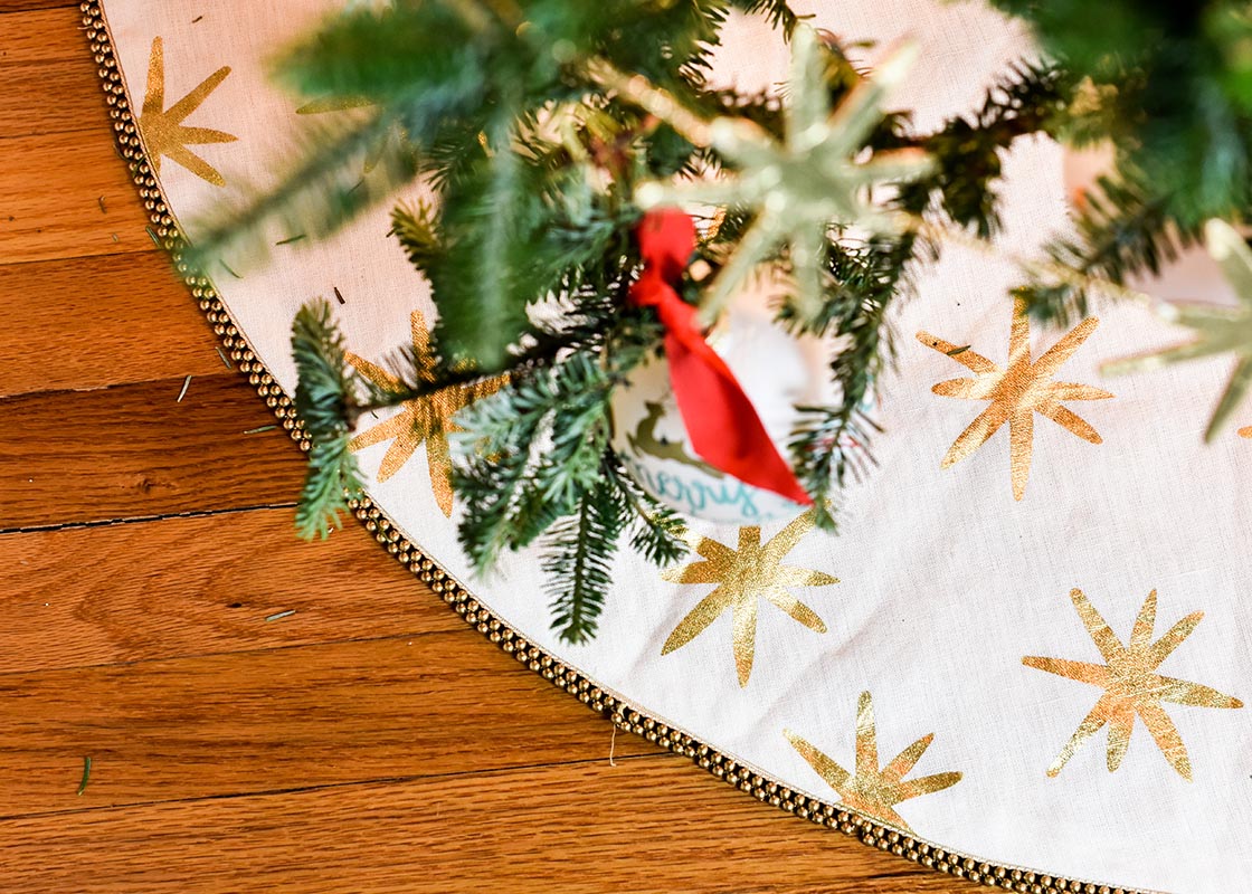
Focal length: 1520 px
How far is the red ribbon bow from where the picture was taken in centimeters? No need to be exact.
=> approximately 48 centimeters
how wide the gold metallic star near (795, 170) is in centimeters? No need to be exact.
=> approximately 8 centimeters
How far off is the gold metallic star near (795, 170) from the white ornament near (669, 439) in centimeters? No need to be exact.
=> approximately 13 centimeters
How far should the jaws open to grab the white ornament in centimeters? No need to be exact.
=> approximately 8 centimeters
